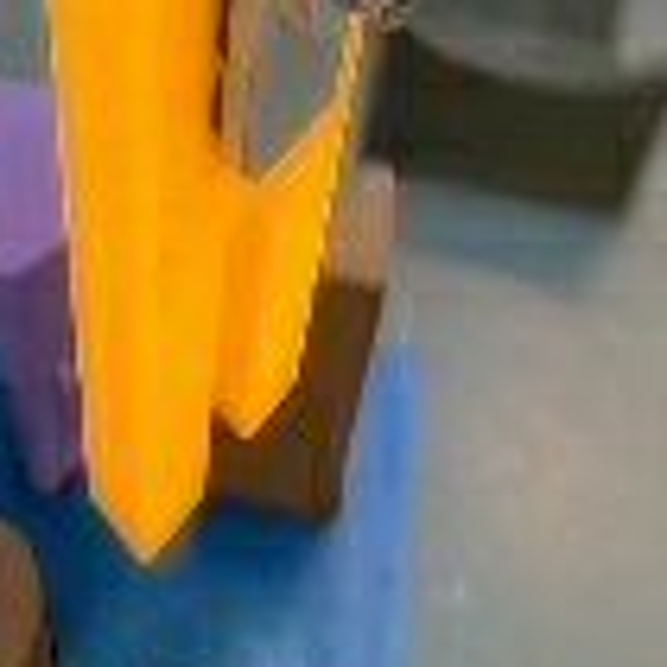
<question>how far is it the surface at (x=663, y=9) to the surface at (x=181, y=473)
(Unit: cm) Just the number.</question>
<answer>41.6</answer>
<question>Report the depth value at the surface at (x=422, y=377). (Unit: cm) Just the number.</question>
<answer>42.7</answer>
<question>camera to the surface at (x=352, y=238) longer than camera to the surface at (x=276, y=219)? Answer yes or no.</question>
<answer>Yes.</answer>
<question>depth of the surface at (x=663, y=9)
(Unit: cm) Just the number.</question>
<answer>54.1</answer>
<question>I'd like the distance from the camera to the surface at (x=517, y=663). (Unit: cm) Just the number.</question>
<answer>38.2</answer>
<question>Am I right that the surface at (x=644, y=441) is closer to the camera than the surface at (x=181, y=473), or not? Answer yes or no.</question>
<answer>No.</answer>
